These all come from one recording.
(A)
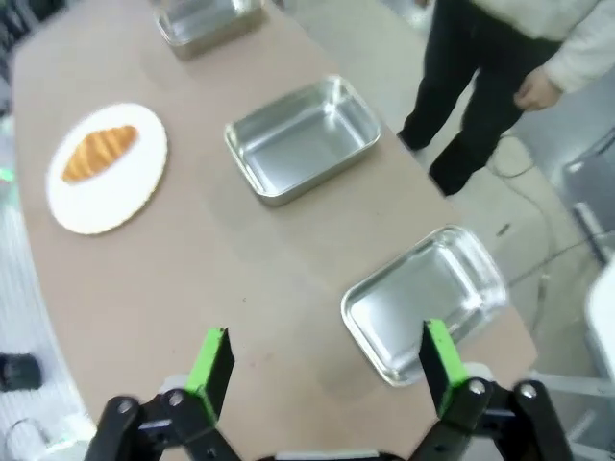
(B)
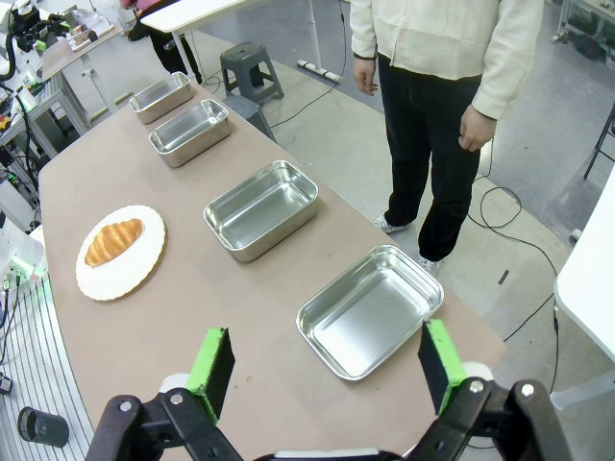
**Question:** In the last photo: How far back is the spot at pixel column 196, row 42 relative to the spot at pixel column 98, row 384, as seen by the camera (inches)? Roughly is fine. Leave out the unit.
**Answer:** 115

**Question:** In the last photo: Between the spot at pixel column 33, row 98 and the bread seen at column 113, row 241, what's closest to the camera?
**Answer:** bread seen at column 113, row 241

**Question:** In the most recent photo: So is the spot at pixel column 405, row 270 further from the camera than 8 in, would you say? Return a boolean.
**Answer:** True

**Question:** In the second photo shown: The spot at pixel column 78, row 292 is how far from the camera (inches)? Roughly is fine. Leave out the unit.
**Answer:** 24

